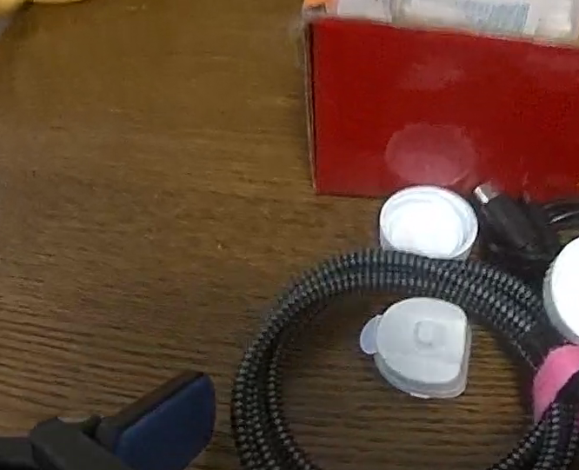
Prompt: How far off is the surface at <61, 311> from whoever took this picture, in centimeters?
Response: 19.4cm

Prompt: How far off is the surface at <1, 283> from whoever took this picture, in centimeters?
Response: 20.1cm

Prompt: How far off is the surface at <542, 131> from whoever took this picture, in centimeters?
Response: 17.5cm

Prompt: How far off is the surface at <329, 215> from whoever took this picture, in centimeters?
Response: 21.1cm

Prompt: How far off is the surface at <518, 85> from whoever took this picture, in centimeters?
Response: 16.4cm

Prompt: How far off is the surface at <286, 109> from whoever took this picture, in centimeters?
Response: 24.6cm

